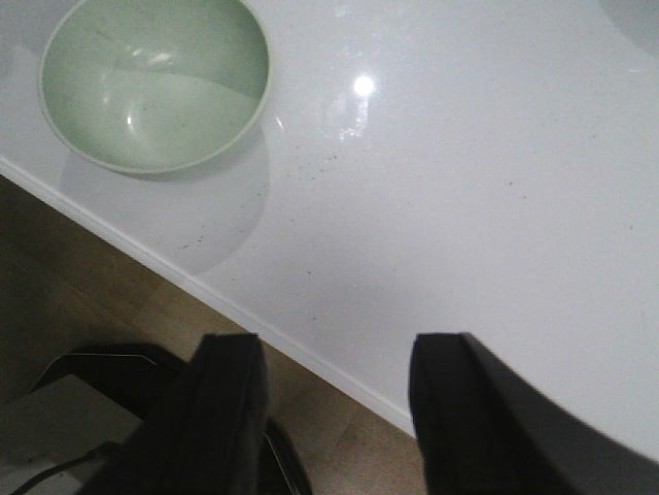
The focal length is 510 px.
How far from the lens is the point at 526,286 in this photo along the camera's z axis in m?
0.32

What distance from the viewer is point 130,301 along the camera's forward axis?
1.05m

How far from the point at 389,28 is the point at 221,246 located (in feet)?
0.66

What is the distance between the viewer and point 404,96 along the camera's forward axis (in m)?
0.36

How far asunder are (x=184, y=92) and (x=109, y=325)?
819mm

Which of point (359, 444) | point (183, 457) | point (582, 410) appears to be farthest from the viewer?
point (359, 444)

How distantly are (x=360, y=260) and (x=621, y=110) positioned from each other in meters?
0.21

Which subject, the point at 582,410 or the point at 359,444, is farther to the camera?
the point at 359,444

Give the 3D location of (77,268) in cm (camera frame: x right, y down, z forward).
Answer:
(-51.8, 6.9, 106.5)

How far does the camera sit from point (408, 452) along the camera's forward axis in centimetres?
102.9

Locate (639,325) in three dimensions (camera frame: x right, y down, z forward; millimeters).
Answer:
(193, 55, 315)

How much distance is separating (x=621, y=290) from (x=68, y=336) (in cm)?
100.9

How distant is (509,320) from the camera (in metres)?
0.32

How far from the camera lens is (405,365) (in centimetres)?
30.6

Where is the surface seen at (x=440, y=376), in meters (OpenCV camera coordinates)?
(0.021, 0.027, 0.096)

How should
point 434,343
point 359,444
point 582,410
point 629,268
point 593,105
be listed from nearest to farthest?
point 434,343
point 582,410
point 629,268
point 593,105
point 359,444

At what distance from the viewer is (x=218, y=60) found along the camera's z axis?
341mm

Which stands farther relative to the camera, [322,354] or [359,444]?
[359,444]

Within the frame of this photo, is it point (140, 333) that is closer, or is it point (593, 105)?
point (593, 105)

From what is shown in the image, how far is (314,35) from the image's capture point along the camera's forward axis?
369 millimetres

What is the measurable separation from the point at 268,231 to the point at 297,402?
0.80 metres

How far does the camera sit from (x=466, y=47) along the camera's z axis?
14.55 inches

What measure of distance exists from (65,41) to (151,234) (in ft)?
0.41
